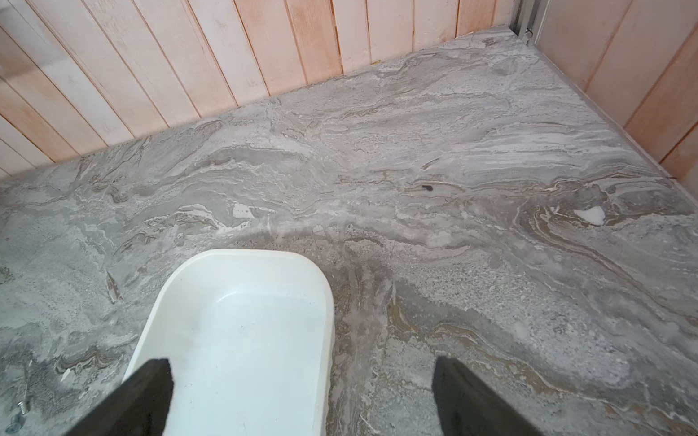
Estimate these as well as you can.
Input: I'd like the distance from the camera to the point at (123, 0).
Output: 0.389 m.
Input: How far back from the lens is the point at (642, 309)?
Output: 0.274 m.
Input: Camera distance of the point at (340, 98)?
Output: 0.471 m.
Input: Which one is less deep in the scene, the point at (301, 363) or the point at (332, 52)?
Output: The point at (301, 363).
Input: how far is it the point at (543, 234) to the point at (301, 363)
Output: 0.252 m.
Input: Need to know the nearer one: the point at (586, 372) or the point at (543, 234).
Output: The point at (586, 372).
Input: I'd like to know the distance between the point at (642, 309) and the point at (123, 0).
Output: 0.678 m.
